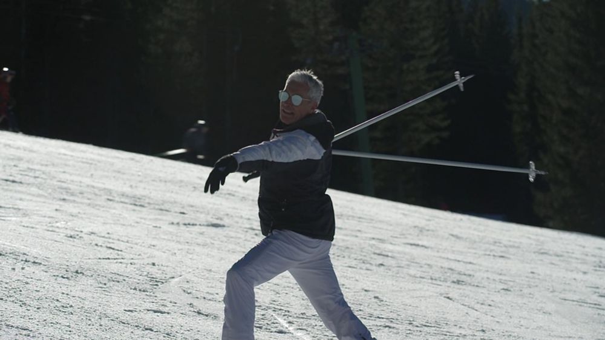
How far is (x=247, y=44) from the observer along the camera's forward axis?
5903cm

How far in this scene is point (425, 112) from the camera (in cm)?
5794

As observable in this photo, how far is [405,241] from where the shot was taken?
12086mm

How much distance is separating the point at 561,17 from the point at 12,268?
4597 cm

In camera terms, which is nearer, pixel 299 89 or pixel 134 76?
pixel 299 89

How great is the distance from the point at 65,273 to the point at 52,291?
2.19 ft

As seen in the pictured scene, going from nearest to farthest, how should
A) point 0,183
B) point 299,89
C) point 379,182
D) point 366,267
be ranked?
1. point 299,89
2. point 366,267
3. point 0,183
4. point 379,182

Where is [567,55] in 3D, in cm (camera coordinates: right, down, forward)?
(1334, -577, 4891)

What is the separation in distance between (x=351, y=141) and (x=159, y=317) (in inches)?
1959

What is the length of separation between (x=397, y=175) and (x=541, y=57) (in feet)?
37.9

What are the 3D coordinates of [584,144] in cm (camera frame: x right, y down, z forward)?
(1413, -129, 4881)

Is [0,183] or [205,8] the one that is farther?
[205,8]

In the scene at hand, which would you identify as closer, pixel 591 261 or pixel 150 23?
pixel 591 261

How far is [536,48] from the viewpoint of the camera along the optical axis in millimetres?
64000

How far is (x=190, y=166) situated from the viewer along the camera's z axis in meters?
18.5

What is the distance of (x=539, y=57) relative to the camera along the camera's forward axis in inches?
2345

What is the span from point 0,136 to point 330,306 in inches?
542

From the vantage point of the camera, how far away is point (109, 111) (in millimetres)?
53125

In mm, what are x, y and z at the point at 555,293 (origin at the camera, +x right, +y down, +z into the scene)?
(2445, 1189, 9391)

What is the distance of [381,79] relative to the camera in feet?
188

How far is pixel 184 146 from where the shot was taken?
25.6 m

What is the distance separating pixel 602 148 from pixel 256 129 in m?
21.6

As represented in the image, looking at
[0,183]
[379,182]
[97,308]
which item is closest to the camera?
[97,308]
